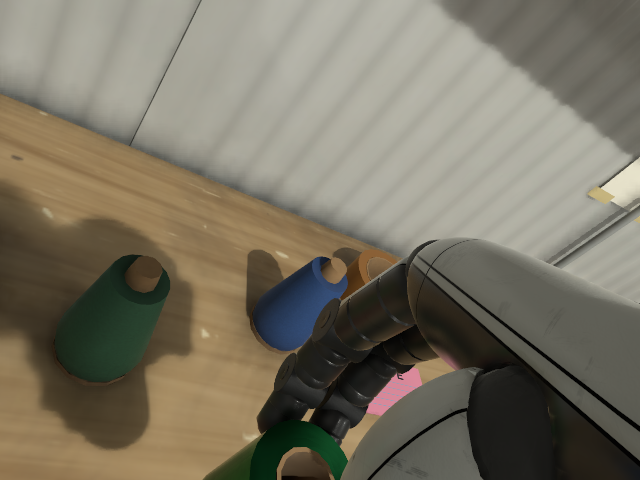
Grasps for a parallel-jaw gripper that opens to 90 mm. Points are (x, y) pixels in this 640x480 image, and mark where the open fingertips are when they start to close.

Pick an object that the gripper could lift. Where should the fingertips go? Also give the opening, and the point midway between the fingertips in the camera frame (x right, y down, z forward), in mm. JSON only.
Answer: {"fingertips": [[82, 275], [171, 322]], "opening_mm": 70, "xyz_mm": [-139, 43, 355]}

